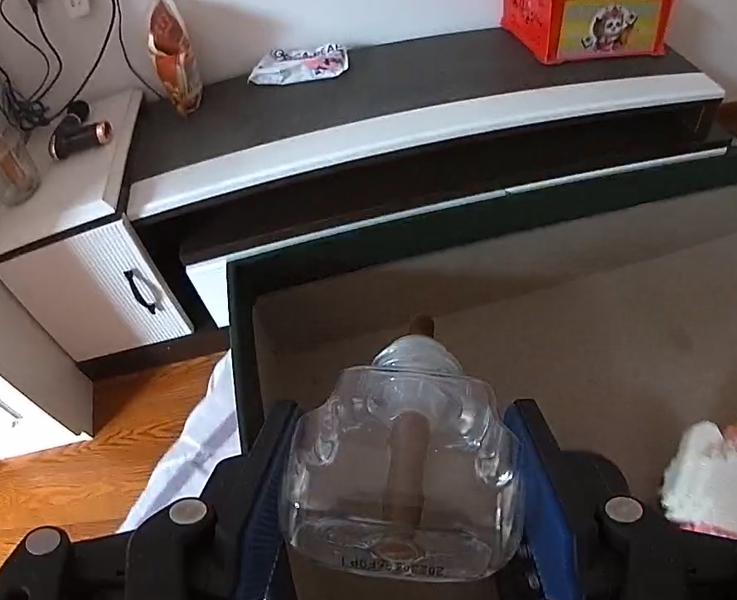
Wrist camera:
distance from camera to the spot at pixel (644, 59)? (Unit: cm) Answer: ~89.1 cm
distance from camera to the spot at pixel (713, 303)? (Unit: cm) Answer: ~18.3 cm
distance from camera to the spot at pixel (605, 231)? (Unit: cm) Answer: ~17.7 cm
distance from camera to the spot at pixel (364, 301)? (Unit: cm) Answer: ~17.5 cm
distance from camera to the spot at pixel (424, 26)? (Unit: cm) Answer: ~99.3 cm
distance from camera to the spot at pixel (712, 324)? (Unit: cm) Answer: ~17.8 cm
